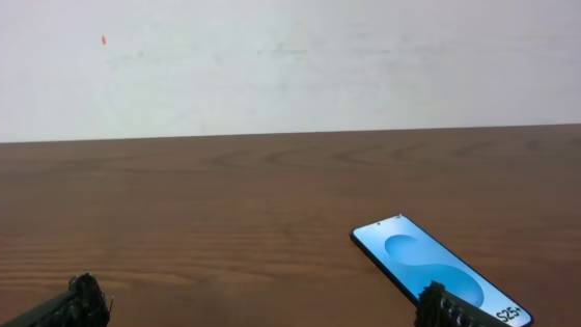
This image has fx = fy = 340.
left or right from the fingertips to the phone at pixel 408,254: Right.
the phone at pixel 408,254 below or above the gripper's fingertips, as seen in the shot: Above.
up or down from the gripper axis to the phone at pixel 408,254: Down.
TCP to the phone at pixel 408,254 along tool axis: 20.0 centimetres.
